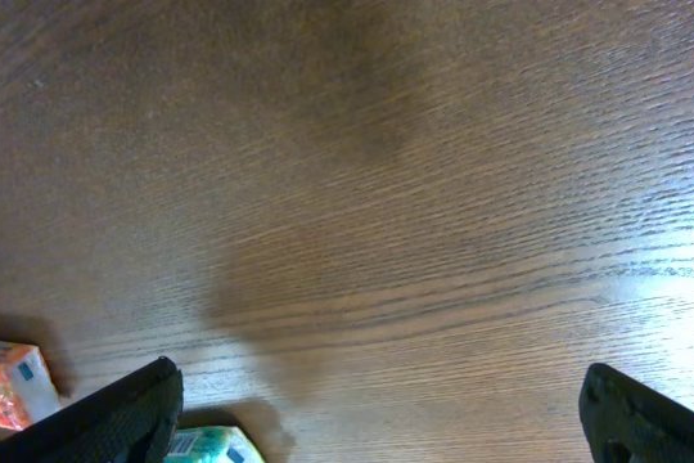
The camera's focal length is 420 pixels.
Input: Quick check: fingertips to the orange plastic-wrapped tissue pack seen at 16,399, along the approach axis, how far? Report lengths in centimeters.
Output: ~11.8 centimeters
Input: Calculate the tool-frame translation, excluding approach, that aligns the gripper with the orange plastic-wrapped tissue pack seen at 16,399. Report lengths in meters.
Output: left by 0.228 meters, down by 0.133 meters
